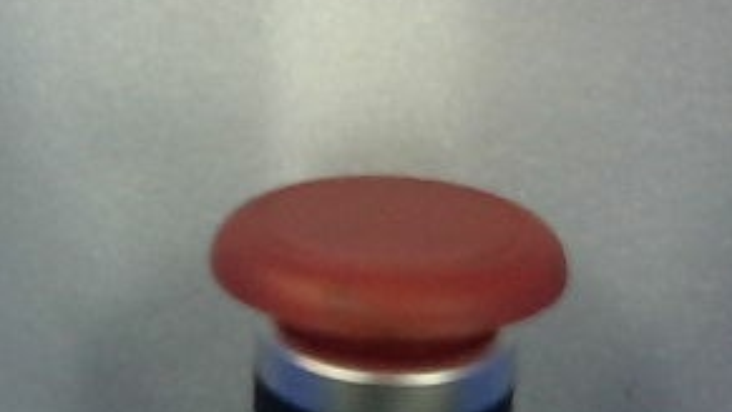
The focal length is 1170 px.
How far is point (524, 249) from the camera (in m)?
0.131
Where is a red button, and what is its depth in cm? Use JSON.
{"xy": [376, 270], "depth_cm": 11.9}
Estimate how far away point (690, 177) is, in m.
0.148
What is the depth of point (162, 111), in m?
0.150
